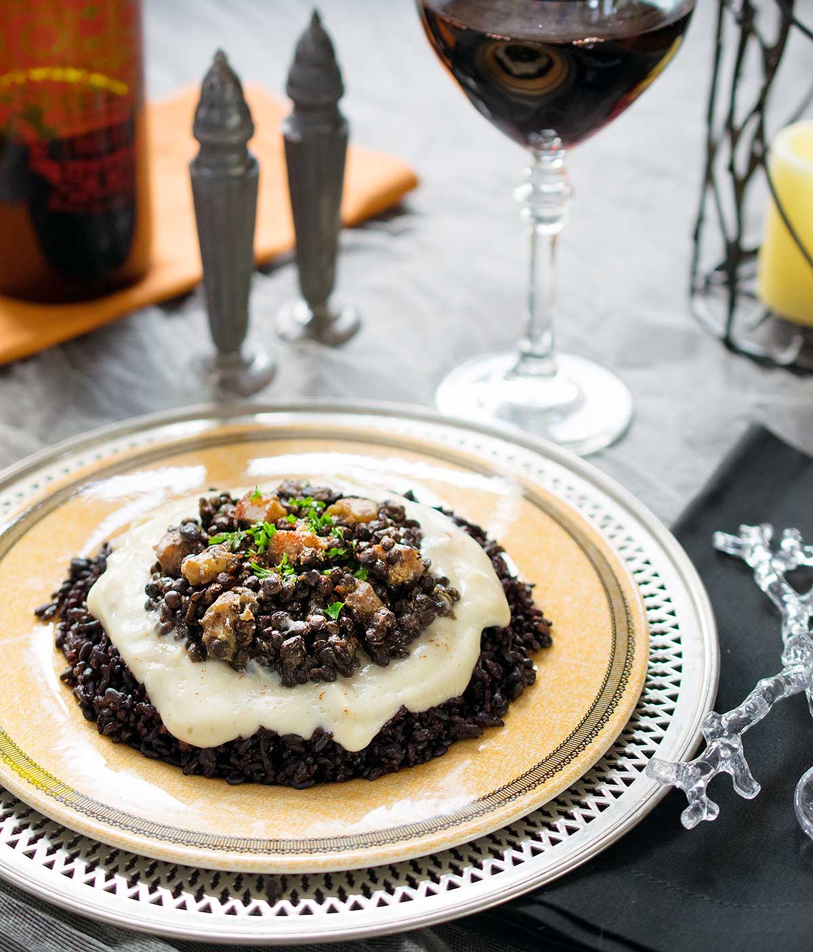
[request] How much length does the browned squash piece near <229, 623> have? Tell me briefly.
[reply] About 2.6 cm.
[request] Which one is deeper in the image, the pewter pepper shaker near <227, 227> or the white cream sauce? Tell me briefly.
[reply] The pewter pepper shaker, I'd say.
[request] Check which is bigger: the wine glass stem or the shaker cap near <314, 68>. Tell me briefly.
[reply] my pick is the wine glass stem
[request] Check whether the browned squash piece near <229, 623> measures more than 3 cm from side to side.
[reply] no
